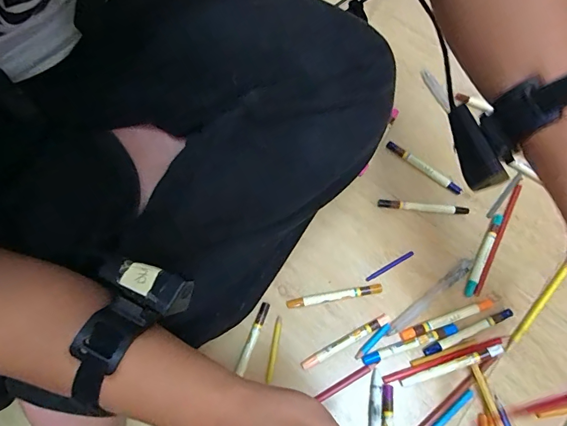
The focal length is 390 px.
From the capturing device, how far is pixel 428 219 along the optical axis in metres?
0.477

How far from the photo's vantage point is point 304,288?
0.457m

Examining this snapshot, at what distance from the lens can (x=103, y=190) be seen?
1.371 feet

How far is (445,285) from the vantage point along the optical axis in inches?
17.72

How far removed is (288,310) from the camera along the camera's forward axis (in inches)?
17.62

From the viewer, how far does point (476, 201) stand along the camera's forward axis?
486 mm

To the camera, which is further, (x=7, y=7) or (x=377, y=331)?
(x=377, y=331)

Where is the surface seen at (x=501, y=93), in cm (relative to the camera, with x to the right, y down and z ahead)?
(16.3, -8.9, 29.3)

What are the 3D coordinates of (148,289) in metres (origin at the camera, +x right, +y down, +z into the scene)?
(-0.104, 0.059, 0.301)

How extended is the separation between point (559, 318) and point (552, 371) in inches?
2.31

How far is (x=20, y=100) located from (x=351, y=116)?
1.001 feet

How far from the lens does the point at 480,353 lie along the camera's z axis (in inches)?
16.20

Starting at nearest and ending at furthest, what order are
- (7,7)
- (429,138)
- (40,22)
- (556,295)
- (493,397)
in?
(7,7), (40,22), (493,397), (556,295), (429,138)

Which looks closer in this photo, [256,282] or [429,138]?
[256,282]

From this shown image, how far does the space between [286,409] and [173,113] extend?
1.018 ft

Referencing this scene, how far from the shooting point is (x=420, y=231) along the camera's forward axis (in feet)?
1.551

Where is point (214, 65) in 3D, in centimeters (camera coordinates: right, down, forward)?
(-6.7, -14.3, 38.1)

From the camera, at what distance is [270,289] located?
454 mm

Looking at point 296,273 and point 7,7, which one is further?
point 296,273

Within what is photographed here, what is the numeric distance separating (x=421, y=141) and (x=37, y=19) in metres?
0.431

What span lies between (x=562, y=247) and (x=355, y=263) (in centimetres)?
24.7

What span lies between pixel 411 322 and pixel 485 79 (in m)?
0.261

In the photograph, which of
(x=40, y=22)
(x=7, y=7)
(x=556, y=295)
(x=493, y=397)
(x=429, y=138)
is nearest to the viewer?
(x=7, y=7)
